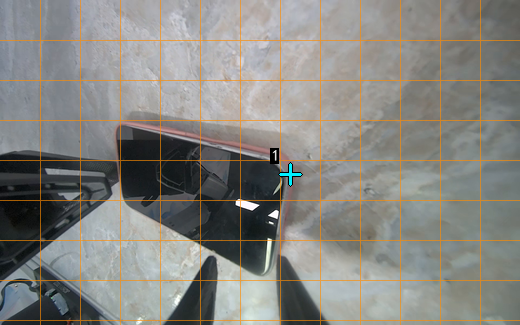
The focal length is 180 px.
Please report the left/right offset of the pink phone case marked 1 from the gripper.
right: 2.6 centimeters

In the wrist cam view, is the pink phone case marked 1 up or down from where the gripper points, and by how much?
up: 3.6 centimeters

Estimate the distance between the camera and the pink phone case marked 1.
10.3 centimeters

